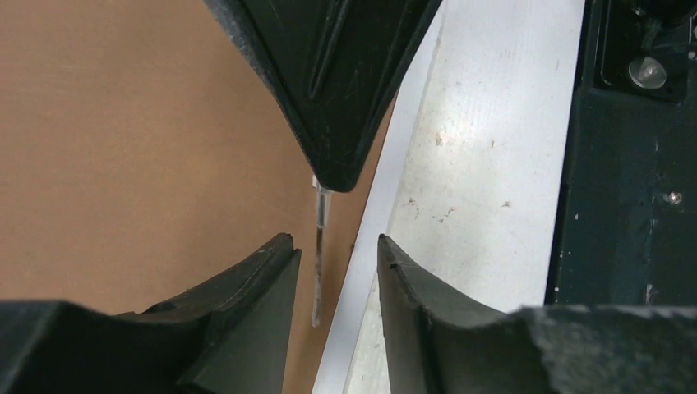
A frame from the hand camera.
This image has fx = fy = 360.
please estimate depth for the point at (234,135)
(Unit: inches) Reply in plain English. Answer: From the viewpoint of this photo, the point at (234,135) is 10.0 inches away.
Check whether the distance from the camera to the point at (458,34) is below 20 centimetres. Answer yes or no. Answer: no
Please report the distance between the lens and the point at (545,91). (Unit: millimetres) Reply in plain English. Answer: The point at (545,91) is at a depth of 293 millimetres.
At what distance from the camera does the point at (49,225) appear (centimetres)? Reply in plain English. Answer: Relative to the camera, the point at (49,225) sits at a depth of 23.4 centimetres.
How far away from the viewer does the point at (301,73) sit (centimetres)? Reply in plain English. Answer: Along the camera's viewing axis, the point at (301,73) is 10.9 centimetres out.
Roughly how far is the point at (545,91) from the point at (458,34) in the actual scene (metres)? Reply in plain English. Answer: The distance separating the point at (545,91) and the point at (458,34) is roughly 0.087 metres.
